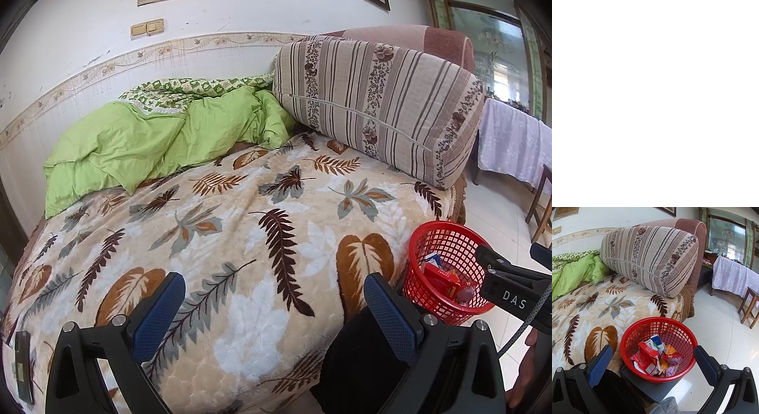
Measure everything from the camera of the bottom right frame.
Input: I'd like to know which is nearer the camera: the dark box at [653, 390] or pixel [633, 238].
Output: the dark box at [653, 390]
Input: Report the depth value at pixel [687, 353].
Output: 27.5 cm
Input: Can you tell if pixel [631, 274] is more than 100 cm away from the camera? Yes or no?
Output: no
